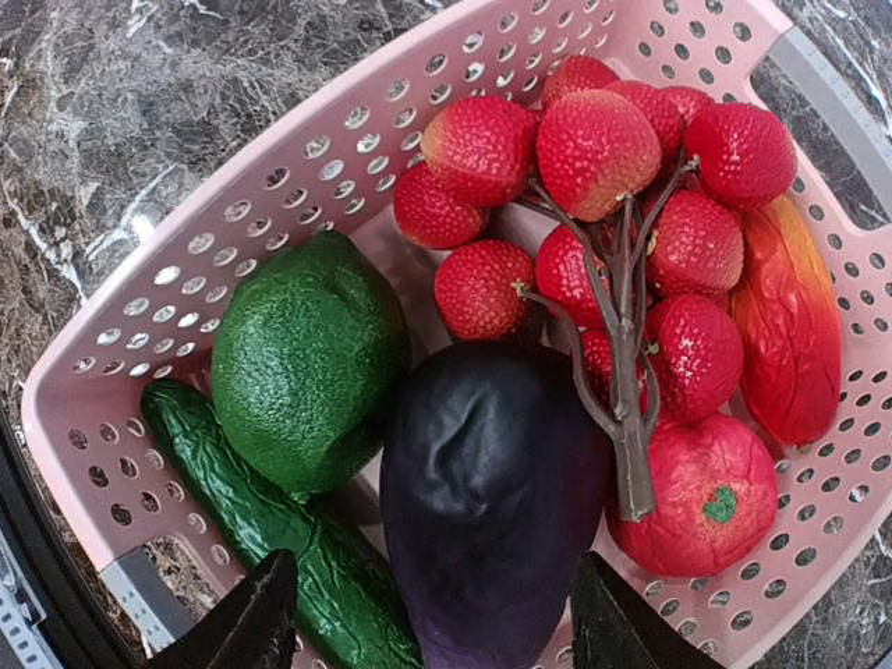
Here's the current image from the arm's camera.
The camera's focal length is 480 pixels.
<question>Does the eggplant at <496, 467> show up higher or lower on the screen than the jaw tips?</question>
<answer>higher</answer>
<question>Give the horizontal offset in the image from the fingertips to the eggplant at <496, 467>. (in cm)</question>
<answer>right: 1.6</answer>
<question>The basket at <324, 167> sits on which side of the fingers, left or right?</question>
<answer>left</answer>
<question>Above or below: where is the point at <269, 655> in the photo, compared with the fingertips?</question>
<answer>below</answer>
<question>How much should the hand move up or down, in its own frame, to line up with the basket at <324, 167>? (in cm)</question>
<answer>up: 7.4</answer>
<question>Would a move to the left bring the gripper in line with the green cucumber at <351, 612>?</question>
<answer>yes</answer>
